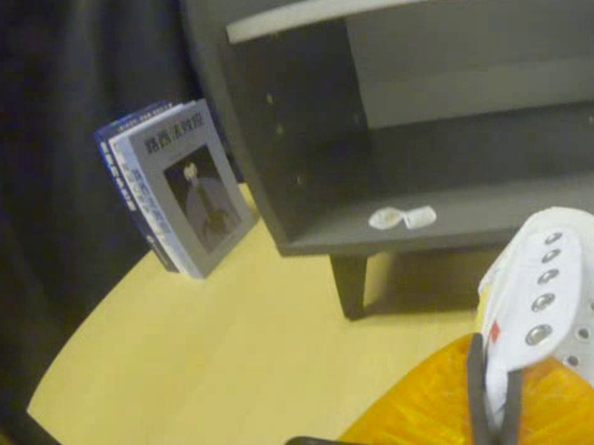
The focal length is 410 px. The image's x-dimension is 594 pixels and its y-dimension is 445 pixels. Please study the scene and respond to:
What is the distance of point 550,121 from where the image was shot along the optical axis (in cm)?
42.2

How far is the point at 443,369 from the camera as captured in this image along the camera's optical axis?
11.8cm

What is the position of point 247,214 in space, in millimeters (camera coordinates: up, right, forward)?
(13, -88, 726)

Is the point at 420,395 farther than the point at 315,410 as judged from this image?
No

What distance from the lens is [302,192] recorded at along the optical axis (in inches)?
15.53

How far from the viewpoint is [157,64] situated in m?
0.89

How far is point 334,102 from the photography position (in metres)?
0.48

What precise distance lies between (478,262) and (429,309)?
0.09 meters

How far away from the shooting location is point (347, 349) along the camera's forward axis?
0.40m

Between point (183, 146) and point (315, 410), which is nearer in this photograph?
point (315, 410)

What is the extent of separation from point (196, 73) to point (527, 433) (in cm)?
107.3

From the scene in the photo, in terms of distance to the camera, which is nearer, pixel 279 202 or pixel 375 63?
pixel 279 202

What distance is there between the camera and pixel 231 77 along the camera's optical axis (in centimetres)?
30.1

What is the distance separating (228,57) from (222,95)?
33 millimetres

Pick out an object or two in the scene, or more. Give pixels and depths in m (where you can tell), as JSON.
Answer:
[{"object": "white shoe", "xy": [570, 303]}, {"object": "dark grey shoe cabinet", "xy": [249, 24], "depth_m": 0.281}, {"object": "small white scrap", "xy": [395, 217], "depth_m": 0.343}, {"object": "wooden floor", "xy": [236, 364], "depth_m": 0.444}]

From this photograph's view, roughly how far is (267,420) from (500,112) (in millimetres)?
527

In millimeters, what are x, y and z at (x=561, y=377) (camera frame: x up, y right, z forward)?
(-56, 71, 97)

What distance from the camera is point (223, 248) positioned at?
67.5cm
